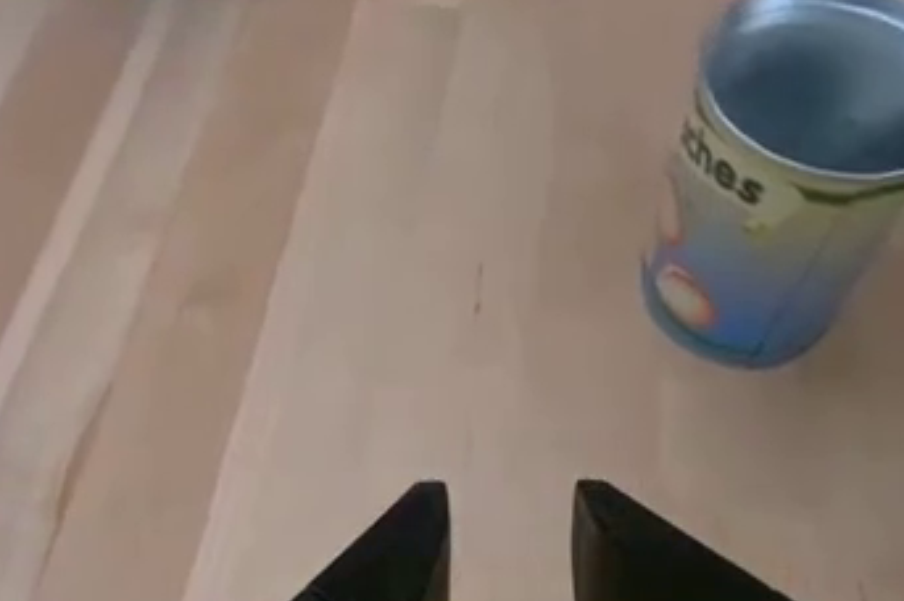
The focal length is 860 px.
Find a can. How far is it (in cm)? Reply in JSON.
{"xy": [836, 88], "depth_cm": 21.3}
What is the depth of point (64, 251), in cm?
32.0
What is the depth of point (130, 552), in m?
0.266
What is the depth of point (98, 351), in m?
0.299
